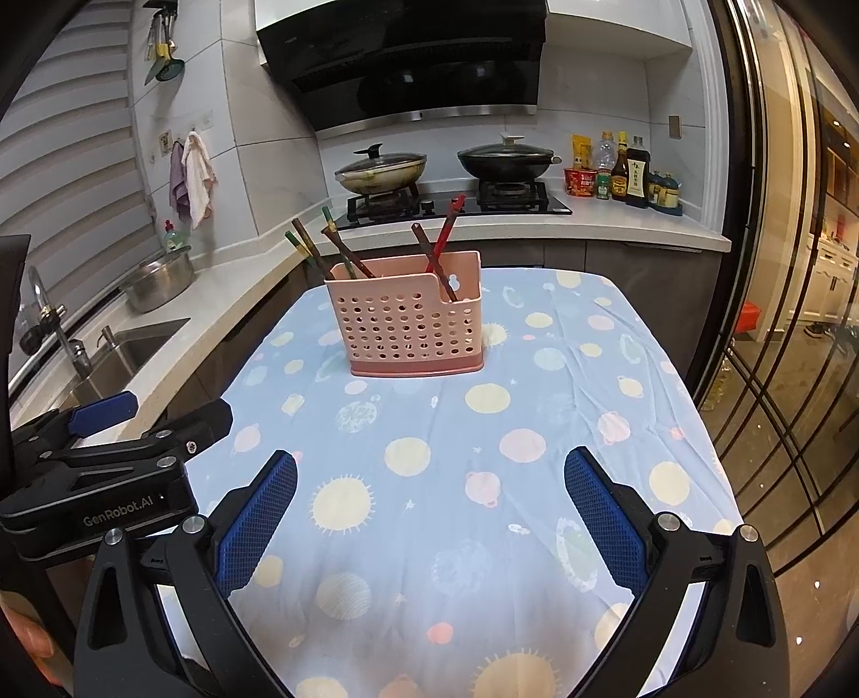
the depth move for the steel pot located at <386, 173> to reach the blue dotted cloth located at <430, 558>, relative to the camera, is closer
Sliding the red chopstick located at <457, 202> over to the blue dotted cloth located at <430, 558> would move it in the image in this vertical direction: down.
toward the blue dotted cloth located at <430, 558>, the camera-relative depth direction for the pink perforated utensil holder located at <401, 326>: closer
Pushing the red chopstick located at <457, 202> to the steel pot located at <386, 173> moves it, in depth from the camera, farther
Sliding the pink perforated utensil holder located at <401, 326> over to the steel pot located at <386, 173> would move it in the image in this vertical direction: up.
